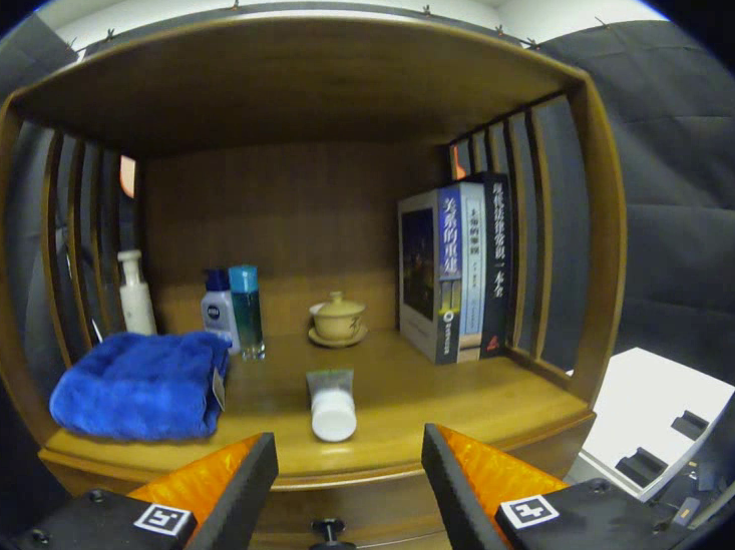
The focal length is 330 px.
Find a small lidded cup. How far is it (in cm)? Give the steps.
Position in the image: (338, 316)
Edge pixels: (310, 320), (365, 320)
Size in the image = 365 − 310 = 55 px
Physical size ≈ 8.0 cm
Distance from the camera = focal length × physical size / size in the image = 330 × 8.0 / 55 = 48.0 cm
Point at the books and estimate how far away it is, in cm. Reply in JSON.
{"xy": [458, 272], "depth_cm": 37.2}
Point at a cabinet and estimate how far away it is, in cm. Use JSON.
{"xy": [298, 81], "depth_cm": 26.4}
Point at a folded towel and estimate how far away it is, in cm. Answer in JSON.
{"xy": [137, 386], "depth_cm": 24.4}
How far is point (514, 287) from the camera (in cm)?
37.6
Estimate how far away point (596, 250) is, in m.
0.23
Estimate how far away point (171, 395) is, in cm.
23.7
